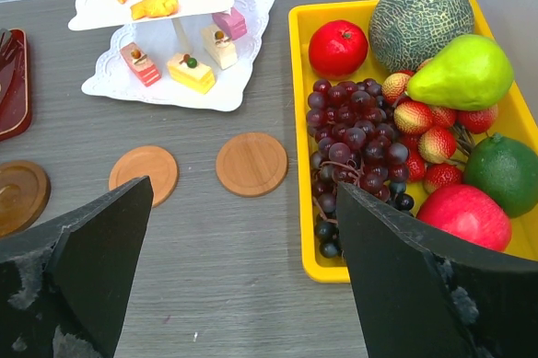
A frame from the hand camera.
what sideways direction should the yellow tray at [516, 123] move in to be centred in the image horizontally? left
Assuming the fingertips can cover 50 cm in a straight line, is the brown coaster at [251, 161] too far for them to reach? Yes or no? no
Is the yellow tray at [516, 123] sitting left or right of the light orange-brown coaster at [153, 161] in the photo? right
Is the gripper's fingertip position past the yellow tray at [516, 123] after moving 12 cm forward? Yes or no? no
